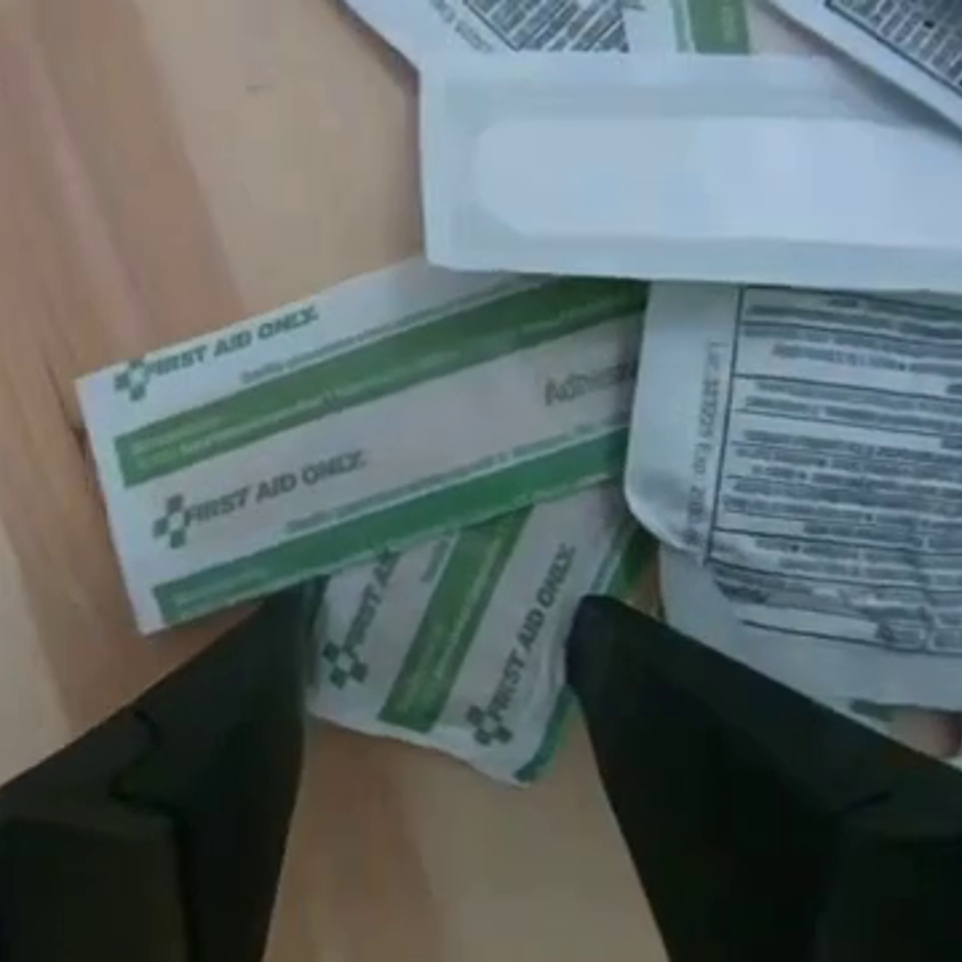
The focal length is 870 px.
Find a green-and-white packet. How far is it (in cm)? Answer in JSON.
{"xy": [407, 404], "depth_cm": 10.9}
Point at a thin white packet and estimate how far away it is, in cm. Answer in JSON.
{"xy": [835, 404], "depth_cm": 10.1}
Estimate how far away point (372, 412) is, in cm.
10.9
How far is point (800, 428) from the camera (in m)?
0.101
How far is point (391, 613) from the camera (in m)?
0.110
